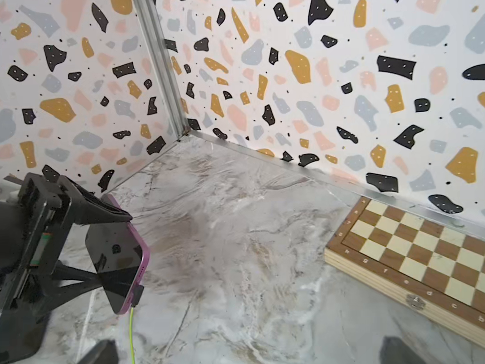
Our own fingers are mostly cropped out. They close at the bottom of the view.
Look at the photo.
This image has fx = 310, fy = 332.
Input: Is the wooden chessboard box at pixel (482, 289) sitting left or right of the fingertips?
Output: Compared with the jaws, the wooden chessboard box at pixel (482, 289) is off to the right.
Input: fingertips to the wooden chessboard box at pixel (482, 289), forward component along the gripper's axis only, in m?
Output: The gripper's remaining advance to be level with the wooden chessboard box at pixel (482, 289) is 0.200 metres.
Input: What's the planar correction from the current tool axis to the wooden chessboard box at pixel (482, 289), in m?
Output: The sideways and vertical offset from the gripper's axis to the wooden chessboard box at pixel (482, 289) is 0.262 metres to the right and 0.171 metres down.
